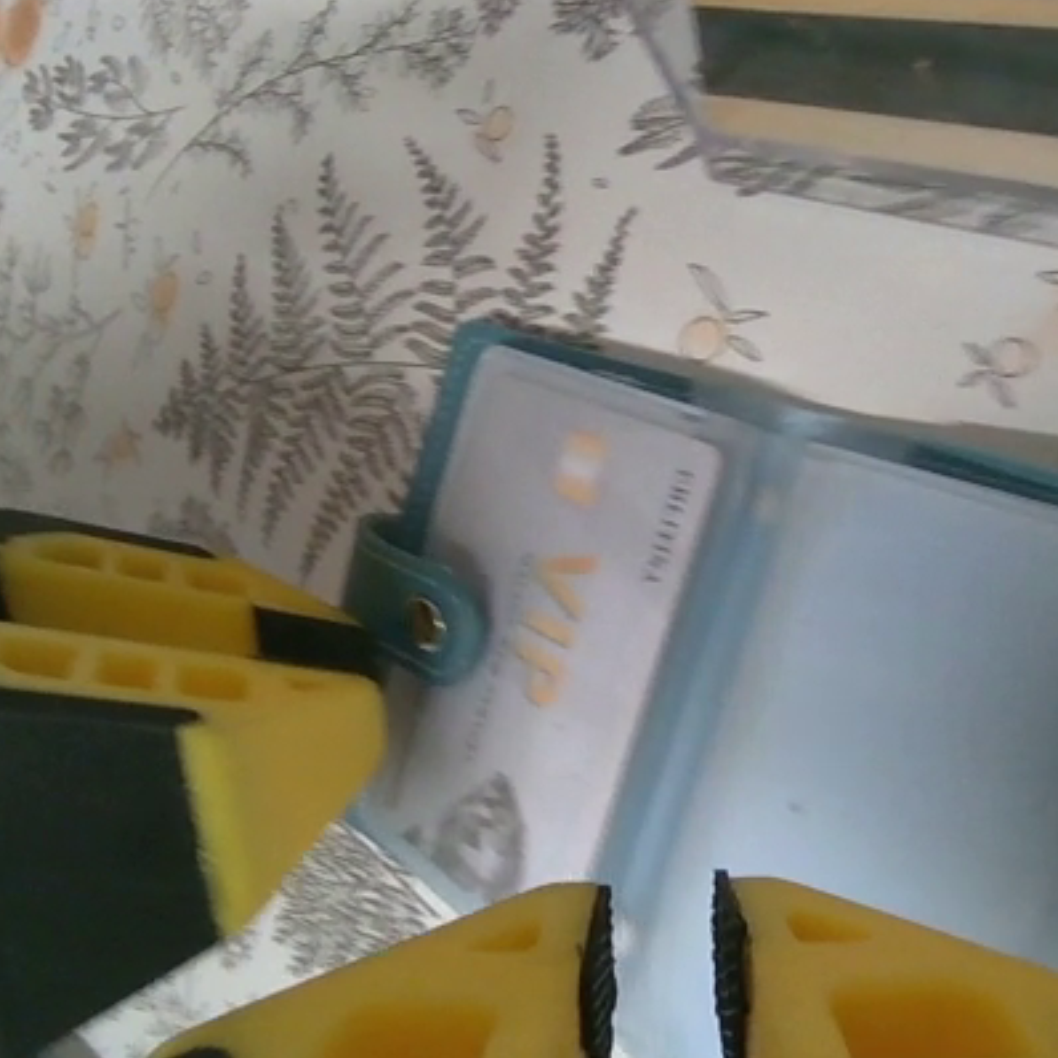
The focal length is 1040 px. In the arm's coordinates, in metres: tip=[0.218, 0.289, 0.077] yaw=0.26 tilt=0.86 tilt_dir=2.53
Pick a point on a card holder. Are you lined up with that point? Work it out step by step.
Card holder: pixel (976, 692)
Where the gripper would land if lowered vertically: (893, 863)
Error right in the picture: about 0.012 m
Error up in the picture: about 0.022 m
Picture right, in the arm's axes = (cos(yaw), sin(yaw)) = (cos(0.26), sin(0.26)) = (0.966, 0.257)
Picture up, in the arm's axes = (-sin(yaw), cos(yaw)) = (-0.257, 0.966)
Move = error right * picture right + error up * picture up = 0.012 * (0.966, 0.257) + 0.022 * (-0.257, 0.966) = (0.006, 0.024) m
Target = tip + move = (0.218, 0.289) + (0.006, 0.024) = (0.224, 0.313) m
Distance to move = sqrt(0.006^2 + 0.024^2) = 0.025 m
Lined up (within 0.02 m)? 0.025 >= 0.02, so no
